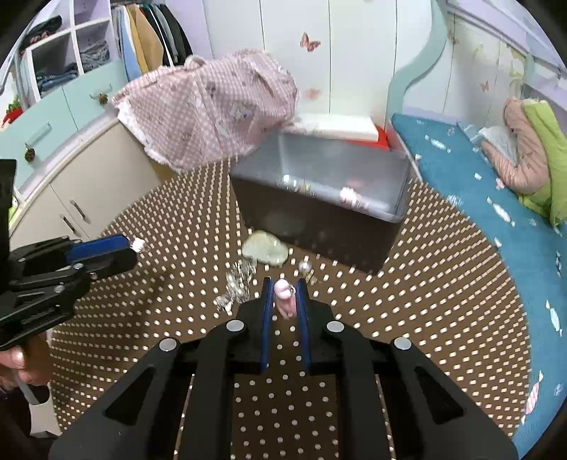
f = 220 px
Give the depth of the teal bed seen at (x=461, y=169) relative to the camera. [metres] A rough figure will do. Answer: 0.73
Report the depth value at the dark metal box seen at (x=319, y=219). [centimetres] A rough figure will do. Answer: 16
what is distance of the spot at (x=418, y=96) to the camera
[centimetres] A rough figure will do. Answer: 99
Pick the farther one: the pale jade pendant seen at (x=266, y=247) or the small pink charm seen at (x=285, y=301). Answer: pale jade pendant
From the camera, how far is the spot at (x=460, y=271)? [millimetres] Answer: 161
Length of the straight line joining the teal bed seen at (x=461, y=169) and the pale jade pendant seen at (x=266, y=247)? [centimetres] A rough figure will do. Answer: 103
